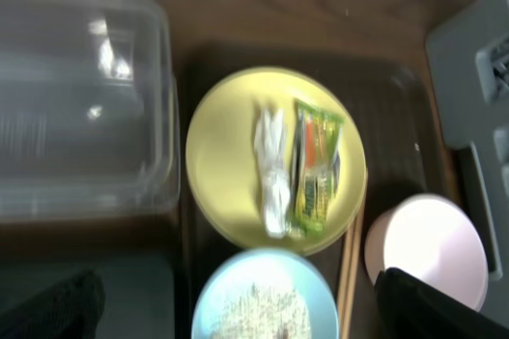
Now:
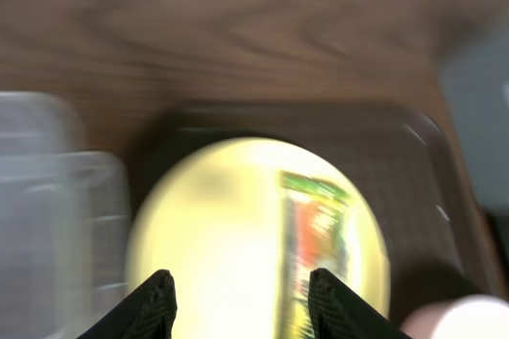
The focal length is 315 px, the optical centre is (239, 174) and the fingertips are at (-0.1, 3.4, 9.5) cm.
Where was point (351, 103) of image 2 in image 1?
[351, 56]
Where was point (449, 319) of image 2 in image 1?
[402, 213]
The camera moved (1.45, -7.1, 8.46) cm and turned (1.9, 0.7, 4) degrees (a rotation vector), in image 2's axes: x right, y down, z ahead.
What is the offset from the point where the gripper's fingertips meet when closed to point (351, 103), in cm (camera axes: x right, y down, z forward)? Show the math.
Same point in image 1: (351, 56)
Lens distortion: small
Corrected for the turn = (351, 56) rotated by (-1.9, -0.7, -4) degrees = (337, 61)
Parallax in y = 61 - 103 = -42 px
Pixels from centre = 61 - 174 = -113 px
Depth = (focal length * move down - pixels from centre * move ahead) / parallax = (315 * (-7.1) - (-113) * 8.46) / (-42) = (-2236.5 - (-955.98)) / (-42) = -1280.52 / (-42) = 30.5 cm
Right of the camera = (x - centre x) * depth / focal length = (351 - 239) * 30.5 / 315 = 10.8 cm
Down from the camera = (y - centre y) * depth / focal length = (103 - 174) * 30.5 / 315 = -6.9 cm
Offset = (right, down, depth) - fingertips = (10.8, -6.9, 30.5) - (-0.1, 3.4, 9.5) = (10.9, -10.3, 21.0) cm
Would the fingertips close on that exact spot? no
